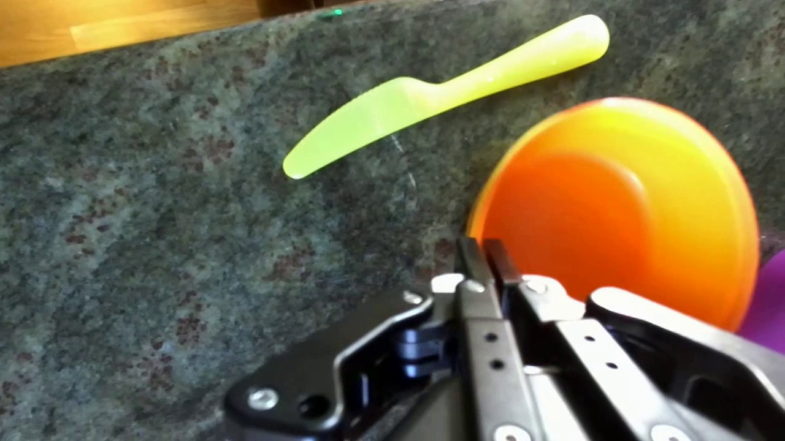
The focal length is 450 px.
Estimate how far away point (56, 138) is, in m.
0.19
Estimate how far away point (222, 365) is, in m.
0.21
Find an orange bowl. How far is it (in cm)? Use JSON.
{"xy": [614, 201], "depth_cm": 19.6}
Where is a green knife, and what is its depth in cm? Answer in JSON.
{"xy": [405, 100], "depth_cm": 21.2}
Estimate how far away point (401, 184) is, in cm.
21.7
